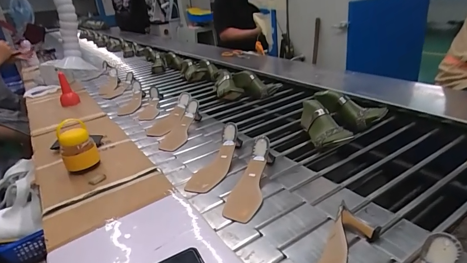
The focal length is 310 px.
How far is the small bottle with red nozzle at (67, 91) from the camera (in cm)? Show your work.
Edges: (60, 71), (68, 106)
Actual size: about 14.3 cm
Size in the image = sqrt((68 - 60)^2 + (106 - 71)^2) = 36 px
Depth = focal length * actual size / size in the image = 310 * 14.3 / 36 = 123.1 cm
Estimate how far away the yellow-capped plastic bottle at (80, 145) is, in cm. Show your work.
Edges: (68, 118), (85, 170)
Actual size: about 13.3 cm
Size in the image = sqrt((85 - 68)^2 + (170 - 118)^2) = 55 px
Depth = focal length * actual size / size in the image = 310 * 13.3 / 55 = 75.0 cm
